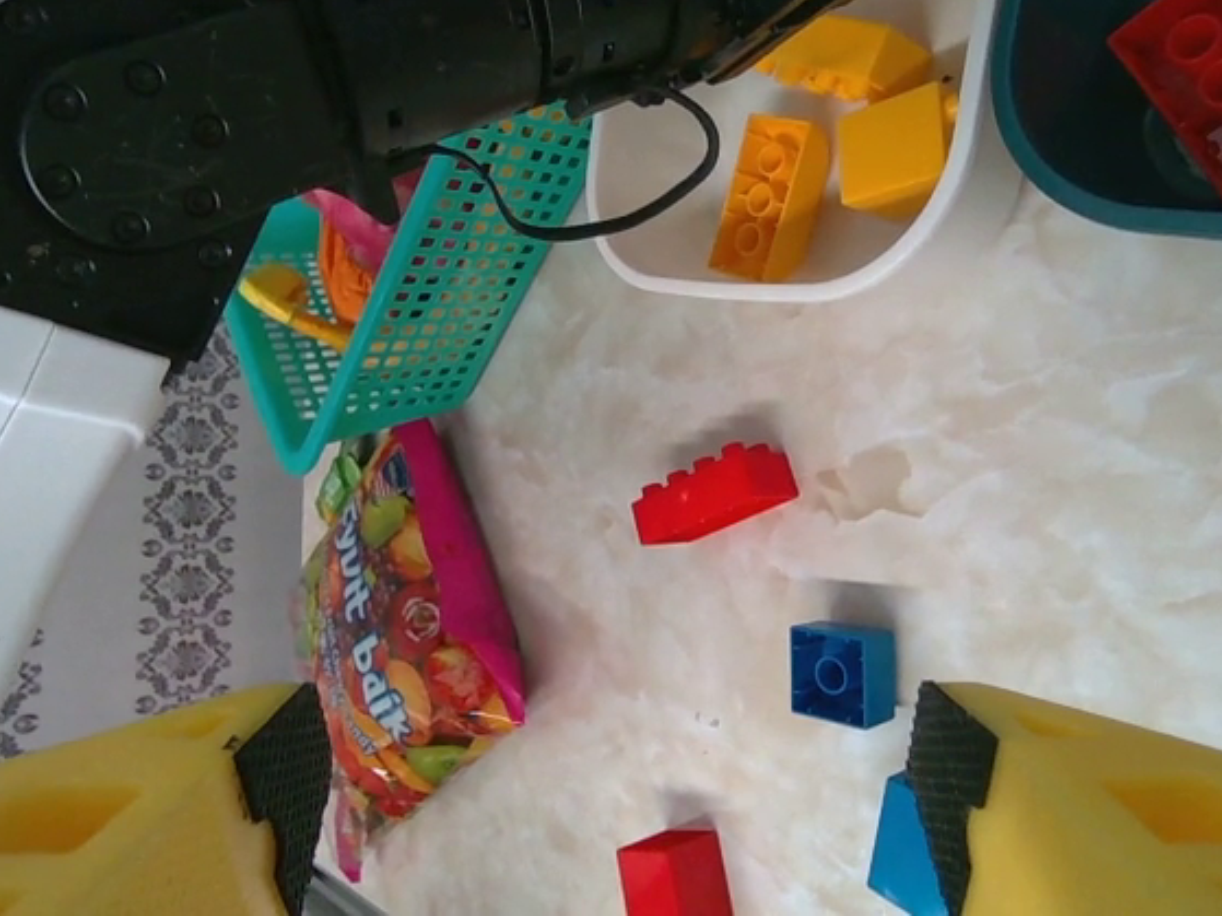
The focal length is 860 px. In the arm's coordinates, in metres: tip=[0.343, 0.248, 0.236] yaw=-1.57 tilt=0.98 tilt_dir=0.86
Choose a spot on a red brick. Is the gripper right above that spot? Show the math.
Red brick: at (1216, 75)
Where the gripper would land: (1211, 589)
Offset right in the picture ≈ 0.019 m
Offset up in the picture ≈ 0.138 m
Picture right, in the arm's axes = (cos(yaw), sin(yaw)) = (cos(-1.57), sin(-1.57)) = (0.001, -1.000)
Picture up, in the arm's axes = (-sin(yaw), cos(yaw)) = (1.000, 0.001)
Move = offset right × picture right + offset up × picture up = 0.019 × (0.001, -1.000) + 0.138 × (1.000, 0.001) = (0.138, -0.019) m
Target = tip + move = (0.343, 0.248) + (0.138, -0.019) = (0.481, 0.229) m
Length of the move = √(0.138² + (-0.019)²) = 0.139 m
Lined up (within 0.02 m)? 0.139 ≥ 0.02, so no
